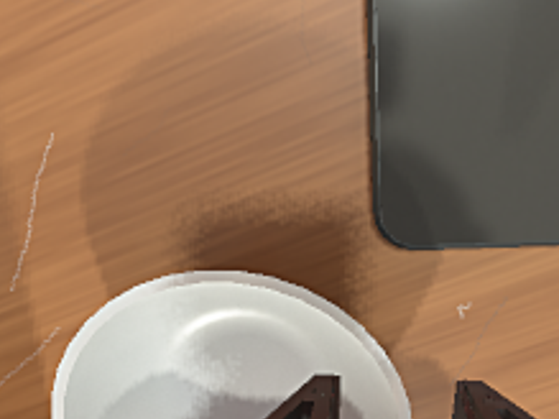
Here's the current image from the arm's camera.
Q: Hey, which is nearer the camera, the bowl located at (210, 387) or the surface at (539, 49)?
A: The surface at (539, 49) is closer to the camera.
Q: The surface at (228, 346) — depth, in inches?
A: 5.9 in from the camera.
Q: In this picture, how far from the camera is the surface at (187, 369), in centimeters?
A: Looks like 15.3 cm.
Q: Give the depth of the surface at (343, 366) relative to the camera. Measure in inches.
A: Its depth is about 5.6 in.
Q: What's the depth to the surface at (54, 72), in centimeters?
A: Approximately 14.3 cm.
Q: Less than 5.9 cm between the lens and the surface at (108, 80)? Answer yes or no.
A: No.
